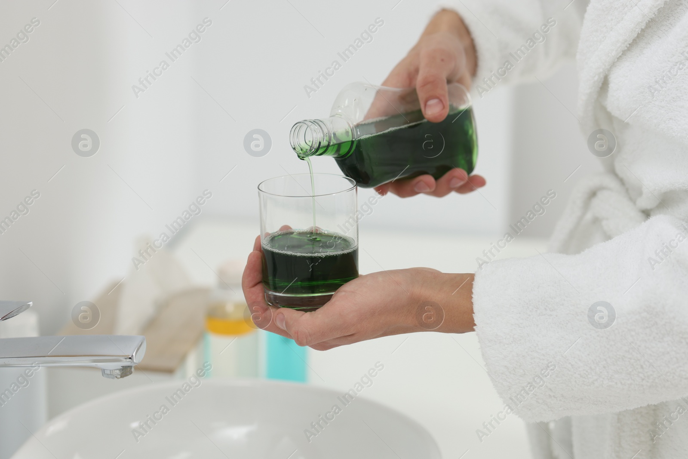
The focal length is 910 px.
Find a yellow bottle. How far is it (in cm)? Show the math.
Location: (230, 327)
Edges: (226, 262), (233, 376)
Size in the image = sqrt((233 - 226)**2 + (376 - 262)**2) = 114 px
Real size ~ 12.9 cm
Distance = focal length * real size / size in the image = 910 * 12.9 / 114 = 103.0 cm
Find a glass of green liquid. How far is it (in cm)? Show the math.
Location: (308, 238)
Edges: (301, 309), (314, 173)
Size in the image = sqrt((314 - 301)**2 + (309 - 173)**2) = 137 px
Real size ~ 10.8 cm
Distance = focal length * real size / size in the image = 910 * 10.8 / 137 = 71.7 cm
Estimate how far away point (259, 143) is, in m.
1.404
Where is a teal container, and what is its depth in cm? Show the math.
Location: (285, 359)
Edges: (267, 333), (301, 382)
Size in the image = sqrt((301 - 267)**2 + (382 - 333)**2) = 60 px
Real size ~ 6.8 cm
Distance = focal length * real size / size in the image = 910 * 6.8 / 60 = 103.1 cm
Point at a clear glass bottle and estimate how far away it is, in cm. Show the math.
Location: (390, 135)
Edges: (290, 135), (477, 136)
Size in the image = sqrt((477 - 290)**2 + (136 - 135)**2) = 187 px
Real size ~ 16.4 cm
Distance = focal length * real size / size in the image = 910 * 16.4 / 187 = 79.8 cm
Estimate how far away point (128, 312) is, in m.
0.984
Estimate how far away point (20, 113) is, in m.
0.872
